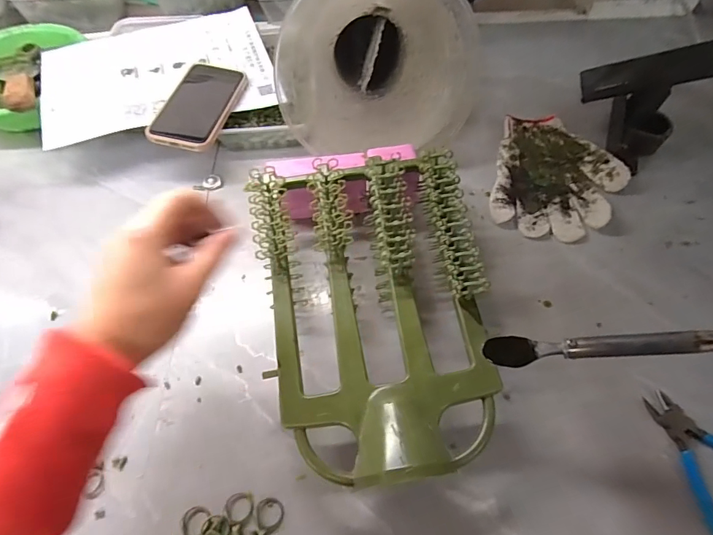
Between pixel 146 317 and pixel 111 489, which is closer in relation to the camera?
pixel 146 317

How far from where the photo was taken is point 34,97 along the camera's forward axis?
1.725 ft

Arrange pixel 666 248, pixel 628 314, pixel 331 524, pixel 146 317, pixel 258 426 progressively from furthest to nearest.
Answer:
pixel 666 248
pixel 628 314
pixel 258 426
pixel 331 524
pixel 146 317

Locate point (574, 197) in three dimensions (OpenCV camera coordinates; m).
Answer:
(0.264, -0.084, 0.508)

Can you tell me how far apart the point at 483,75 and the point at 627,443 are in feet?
1.87

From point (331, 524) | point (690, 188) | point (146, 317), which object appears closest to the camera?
point (146, 317)

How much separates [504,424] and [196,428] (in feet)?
0.91

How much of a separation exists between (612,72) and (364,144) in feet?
1.03

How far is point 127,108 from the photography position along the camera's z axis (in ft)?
1.76

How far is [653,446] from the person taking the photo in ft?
1.17

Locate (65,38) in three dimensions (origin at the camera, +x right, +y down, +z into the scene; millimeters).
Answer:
(-438, -345, 632)

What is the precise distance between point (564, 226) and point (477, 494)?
30.9cm

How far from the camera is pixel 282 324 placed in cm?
37.5

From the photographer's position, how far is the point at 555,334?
0.42 metres

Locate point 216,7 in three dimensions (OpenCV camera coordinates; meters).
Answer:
(-0.220, -0.410, 0.661)

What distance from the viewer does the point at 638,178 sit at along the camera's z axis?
536 millimetres

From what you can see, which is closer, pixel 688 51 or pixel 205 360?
pixel 205 360

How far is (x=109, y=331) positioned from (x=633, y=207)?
0.55 m

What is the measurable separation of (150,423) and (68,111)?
1.333 ft

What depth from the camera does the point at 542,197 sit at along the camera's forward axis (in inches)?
20.09

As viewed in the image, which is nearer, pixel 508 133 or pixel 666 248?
pixel 666 248

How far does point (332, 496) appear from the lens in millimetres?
349

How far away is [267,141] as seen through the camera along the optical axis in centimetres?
56.2
